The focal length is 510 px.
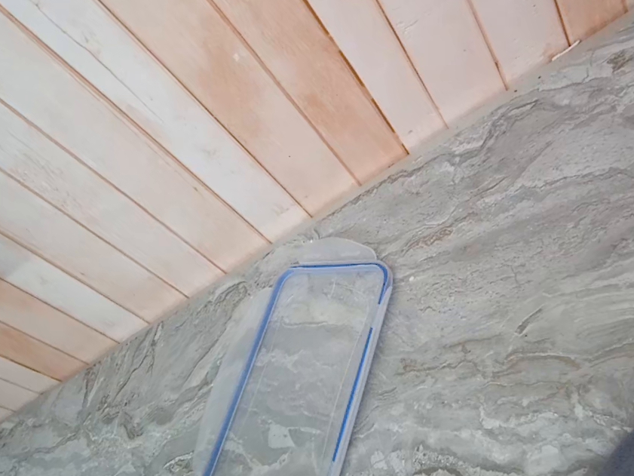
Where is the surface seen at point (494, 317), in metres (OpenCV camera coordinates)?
(0.138, 0.057, 0.373)

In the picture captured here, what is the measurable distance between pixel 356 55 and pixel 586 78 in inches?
8.45

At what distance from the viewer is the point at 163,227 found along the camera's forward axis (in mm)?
645

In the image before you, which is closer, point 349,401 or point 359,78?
point 349,401

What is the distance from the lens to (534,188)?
411mm

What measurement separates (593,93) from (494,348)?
230 mm

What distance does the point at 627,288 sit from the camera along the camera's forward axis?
1.034ft

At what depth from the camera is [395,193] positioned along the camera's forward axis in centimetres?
52.5

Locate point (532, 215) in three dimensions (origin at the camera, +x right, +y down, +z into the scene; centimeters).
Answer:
(17.9, -1.8, 39.9)

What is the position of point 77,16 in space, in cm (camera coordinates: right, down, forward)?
(-19.9, -17.3, 49.5)

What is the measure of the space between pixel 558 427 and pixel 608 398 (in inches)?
1.41

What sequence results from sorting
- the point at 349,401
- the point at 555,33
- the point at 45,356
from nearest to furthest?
1. the point at 349,401
2. the point at 555,33
3. the point at 45,356

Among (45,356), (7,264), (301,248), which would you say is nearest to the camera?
(301,248)

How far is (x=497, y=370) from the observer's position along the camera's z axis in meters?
0.349

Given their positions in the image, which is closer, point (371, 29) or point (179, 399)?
point (371, 29)

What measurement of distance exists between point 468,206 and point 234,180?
0.273 m

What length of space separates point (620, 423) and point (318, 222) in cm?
37.6

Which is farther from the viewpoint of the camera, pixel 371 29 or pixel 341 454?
pixel 371 29

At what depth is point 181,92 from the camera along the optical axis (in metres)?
0.536

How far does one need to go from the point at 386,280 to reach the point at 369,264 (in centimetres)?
3.6

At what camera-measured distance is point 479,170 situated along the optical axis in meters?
0.463

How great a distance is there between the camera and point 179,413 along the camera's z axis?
57.6 centimetres

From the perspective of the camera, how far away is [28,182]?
23.79 inches
